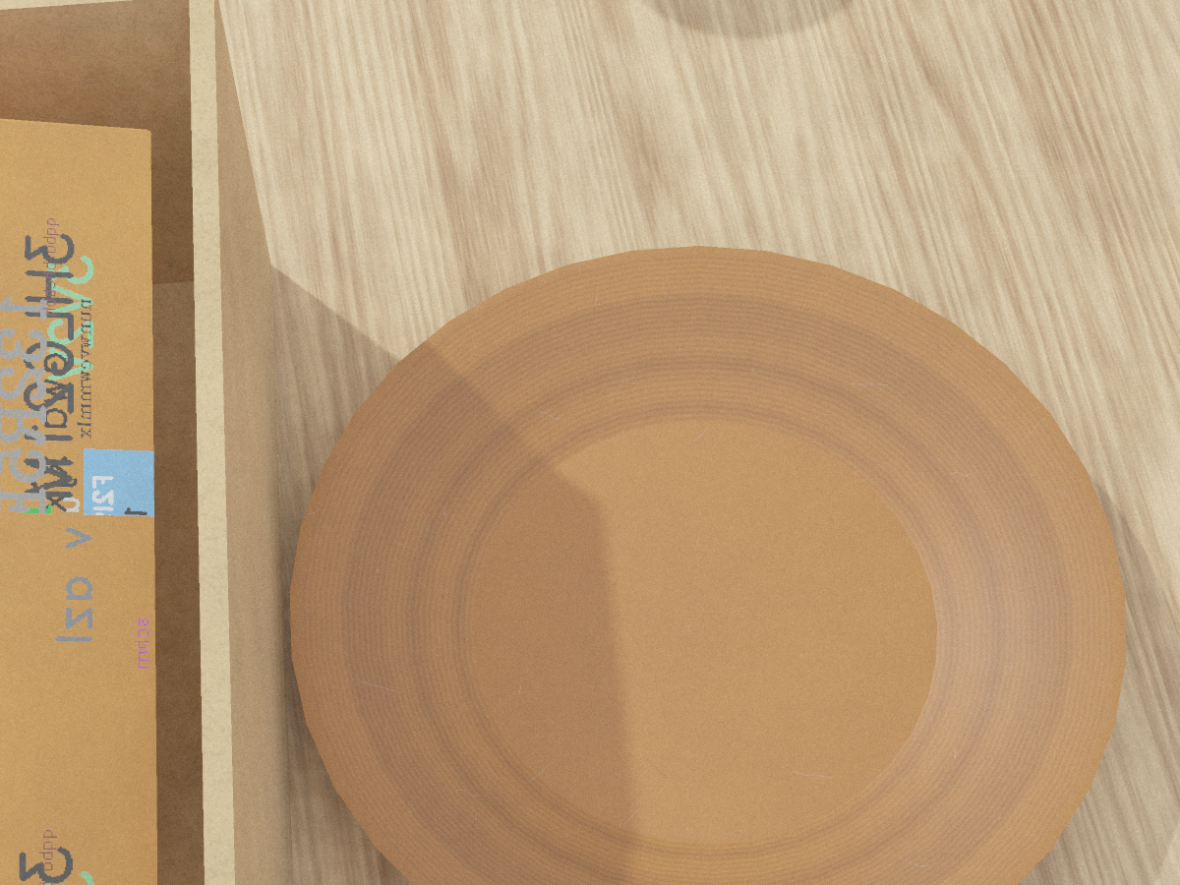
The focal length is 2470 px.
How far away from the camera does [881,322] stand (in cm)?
64.4

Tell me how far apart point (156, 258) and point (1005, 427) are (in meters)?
0.227

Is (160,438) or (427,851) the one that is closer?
(427,851)

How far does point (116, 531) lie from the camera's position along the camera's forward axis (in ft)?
1.677

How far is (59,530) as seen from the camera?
1.666ft

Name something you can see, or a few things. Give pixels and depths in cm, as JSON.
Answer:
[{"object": "plate", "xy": [707, 590], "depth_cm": 62.1}]

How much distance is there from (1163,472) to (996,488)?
50 millimetres

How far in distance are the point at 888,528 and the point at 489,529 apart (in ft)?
0.333

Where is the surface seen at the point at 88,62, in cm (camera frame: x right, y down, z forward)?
(-11.8, -9.0, 58.4)

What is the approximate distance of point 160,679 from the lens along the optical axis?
61.0 cm

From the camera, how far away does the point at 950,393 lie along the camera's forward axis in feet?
2.085

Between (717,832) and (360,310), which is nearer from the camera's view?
(717,832)

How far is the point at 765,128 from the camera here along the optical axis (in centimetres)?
69.7

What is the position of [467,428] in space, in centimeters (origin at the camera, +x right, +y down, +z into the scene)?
(-3.1, -0.4, 63.5)

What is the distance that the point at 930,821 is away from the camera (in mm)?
583

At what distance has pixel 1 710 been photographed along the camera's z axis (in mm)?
492

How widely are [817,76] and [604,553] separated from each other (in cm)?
16.6
